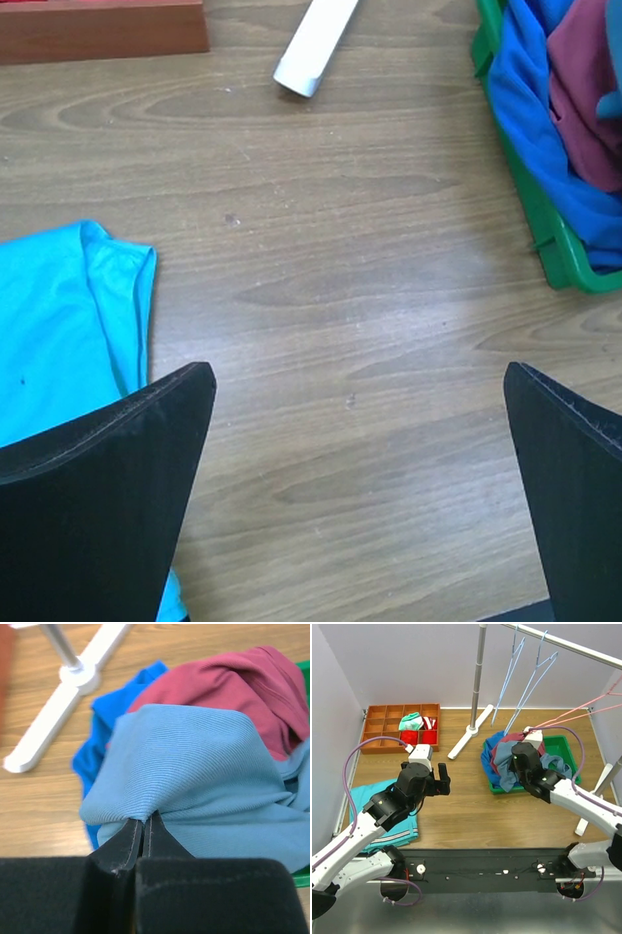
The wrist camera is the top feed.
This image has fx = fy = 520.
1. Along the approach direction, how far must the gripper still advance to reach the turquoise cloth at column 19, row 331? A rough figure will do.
approx. 4 in
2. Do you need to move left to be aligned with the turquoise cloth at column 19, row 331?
yep
